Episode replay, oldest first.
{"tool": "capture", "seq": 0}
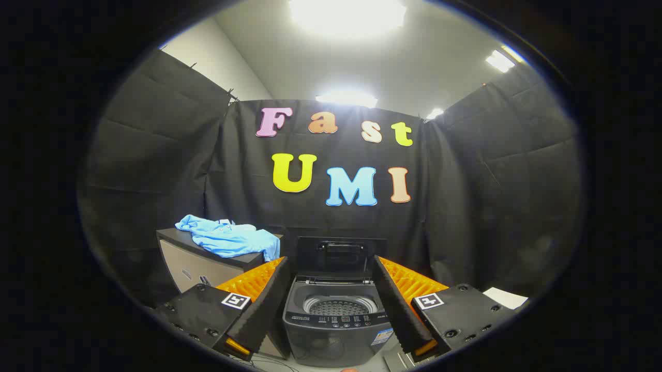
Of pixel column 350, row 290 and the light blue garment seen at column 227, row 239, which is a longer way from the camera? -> pixel column 350, row 290
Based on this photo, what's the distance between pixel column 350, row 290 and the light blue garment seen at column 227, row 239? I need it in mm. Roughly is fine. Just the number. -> 488
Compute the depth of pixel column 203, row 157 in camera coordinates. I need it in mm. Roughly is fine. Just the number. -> 906
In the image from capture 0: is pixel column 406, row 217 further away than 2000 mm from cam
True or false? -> False.
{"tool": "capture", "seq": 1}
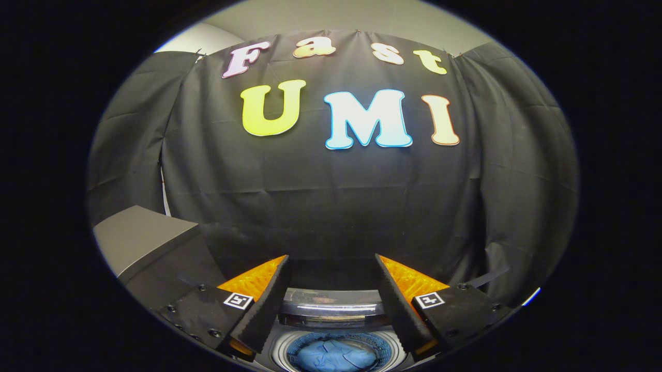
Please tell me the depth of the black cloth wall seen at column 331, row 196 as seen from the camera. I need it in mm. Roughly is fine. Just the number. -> 689
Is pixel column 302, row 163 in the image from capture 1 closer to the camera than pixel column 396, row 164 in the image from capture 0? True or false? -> True.
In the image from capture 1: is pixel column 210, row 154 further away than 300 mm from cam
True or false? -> True.
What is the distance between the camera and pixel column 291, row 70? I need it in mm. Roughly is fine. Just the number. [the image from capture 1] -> 598
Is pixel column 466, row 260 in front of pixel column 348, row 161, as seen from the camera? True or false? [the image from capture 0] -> True.
